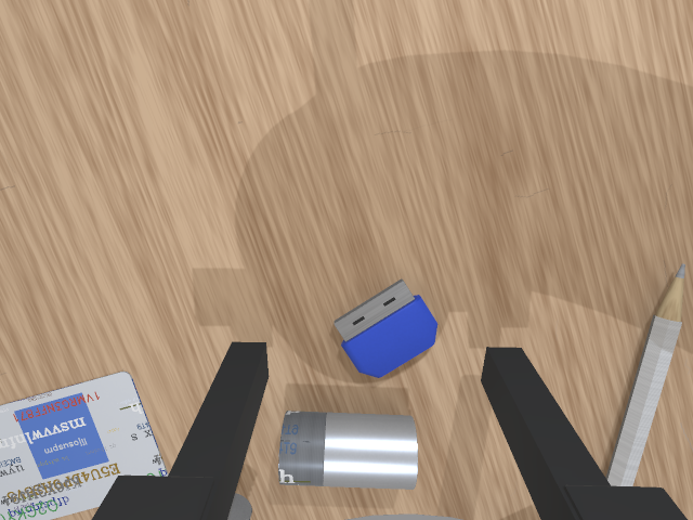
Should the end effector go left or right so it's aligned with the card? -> left
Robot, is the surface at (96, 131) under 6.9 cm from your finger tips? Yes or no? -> no
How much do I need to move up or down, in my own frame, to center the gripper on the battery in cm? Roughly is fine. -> down: 3 cm
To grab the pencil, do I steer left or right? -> right
